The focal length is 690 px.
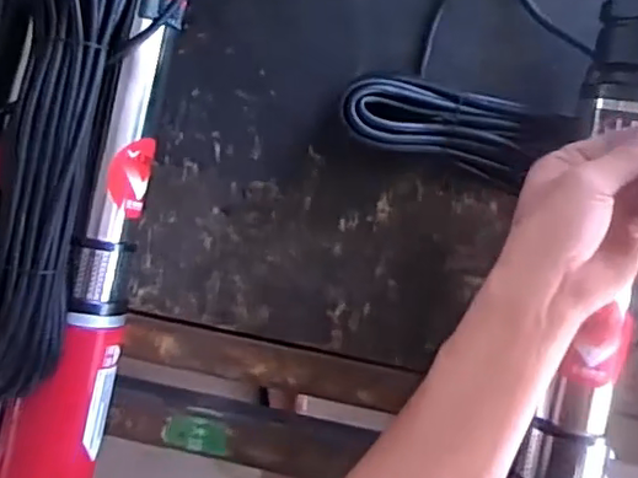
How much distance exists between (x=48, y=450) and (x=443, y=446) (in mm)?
299

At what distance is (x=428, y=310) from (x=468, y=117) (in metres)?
0.16

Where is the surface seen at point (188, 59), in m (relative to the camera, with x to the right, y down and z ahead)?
(-0.113, -0.156, 0.580)

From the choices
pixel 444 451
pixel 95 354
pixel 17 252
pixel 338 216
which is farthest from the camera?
pixel 338 216

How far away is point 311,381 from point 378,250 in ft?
0.41

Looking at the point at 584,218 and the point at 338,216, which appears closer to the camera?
the point at 584,218

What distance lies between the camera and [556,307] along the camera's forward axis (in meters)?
0.41

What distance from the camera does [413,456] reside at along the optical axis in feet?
1.33

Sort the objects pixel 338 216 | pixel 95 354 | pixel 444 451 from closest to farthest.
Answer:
pixel 444 451 < pixel 95 354 < pixel 338 216

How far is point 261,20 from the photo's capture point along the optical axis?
0.58 metres

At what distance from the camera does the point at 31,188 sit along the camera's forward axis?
480 mm

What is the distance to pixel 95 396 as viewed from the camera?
1.748 feet

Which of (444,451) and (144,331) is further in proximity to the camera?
(144,331)

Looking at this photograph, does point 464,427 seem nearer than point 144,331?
Yes

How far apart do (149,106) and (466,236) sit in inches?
11.05

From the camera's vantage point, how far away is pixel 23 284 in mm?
477

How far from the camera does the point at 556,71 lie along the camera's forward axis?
0.57 meters

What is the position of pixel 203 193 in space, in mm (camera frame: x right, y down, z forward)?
(-100, -40, 588)

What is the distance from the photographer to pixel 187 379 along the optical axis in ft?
4.70

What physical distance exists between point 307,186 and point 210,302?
5.07 inches

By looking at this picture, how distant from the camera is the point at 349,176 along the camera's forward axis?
0.58 m

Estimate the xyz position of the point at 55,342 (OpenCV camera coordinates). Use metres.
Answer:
(-0.193, 0.074, 0.504)

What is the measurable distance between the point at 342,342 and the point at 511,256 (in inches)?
8.28
